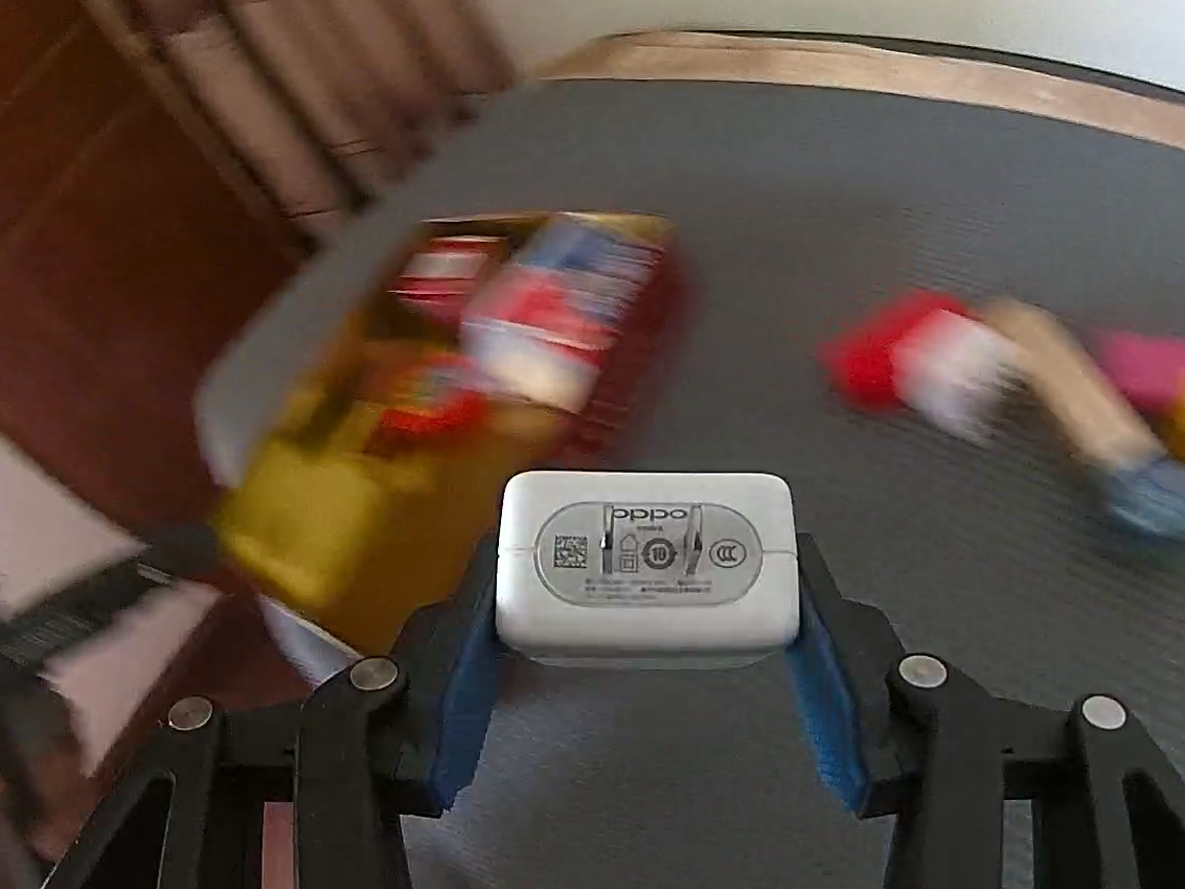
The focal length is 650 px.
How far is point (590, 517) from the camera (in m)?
0.102
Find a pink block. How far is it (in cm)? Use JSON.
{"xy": [1138, 364], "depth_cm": 20.8}
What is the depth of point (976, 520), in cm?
23.0
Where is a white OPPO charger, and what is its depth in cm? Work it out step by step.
Position in the image: (615, 567)
Endpoints: (497, 568), (797, 571)
Size in pixels = √((797 − 497)² + (571 − 568)²) = 300 px
True size ≈ 4.8 cm
Depth = focal length × true size ÷ size in pixels = 650 × 4.8 ÷ 300 = 10.4 cm
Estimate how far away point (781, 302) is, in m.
0.329
